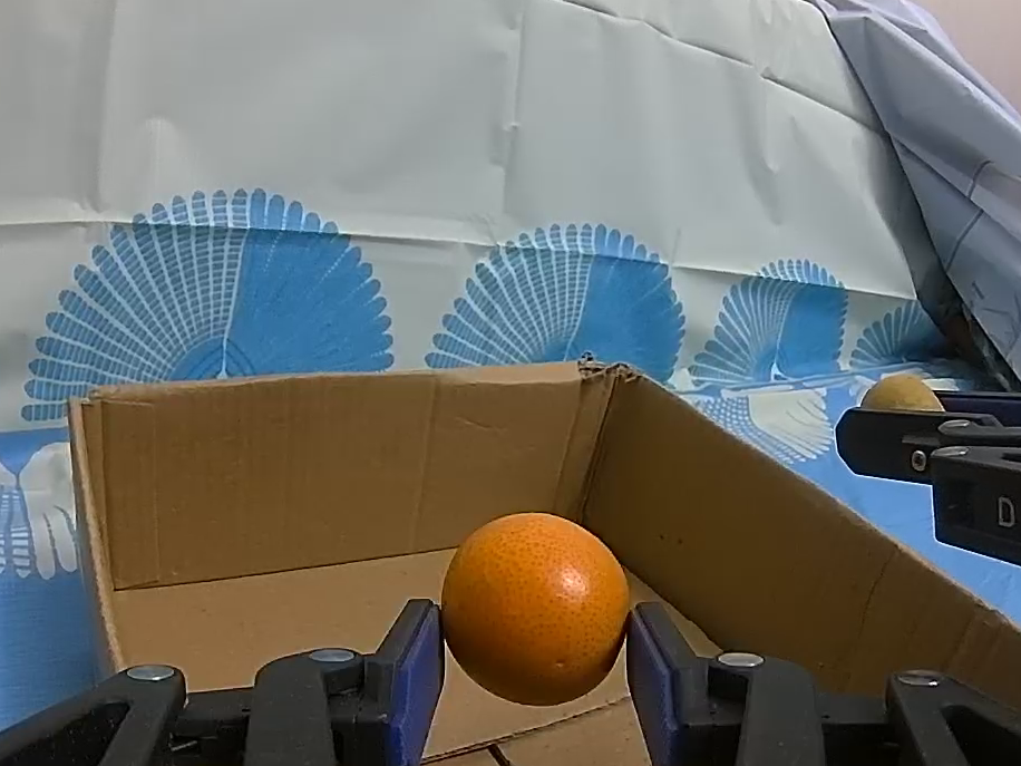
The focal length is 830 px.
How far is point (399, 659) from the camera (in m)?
0.11
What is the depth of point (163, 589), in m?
0.36
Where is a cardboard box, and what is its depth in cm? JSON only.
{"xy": [269, 519], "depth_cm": 38.1}
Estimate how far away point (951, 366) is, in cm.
106.9
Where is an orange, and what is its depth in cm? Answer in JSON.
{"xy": [535, 599], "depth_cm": 14.5}
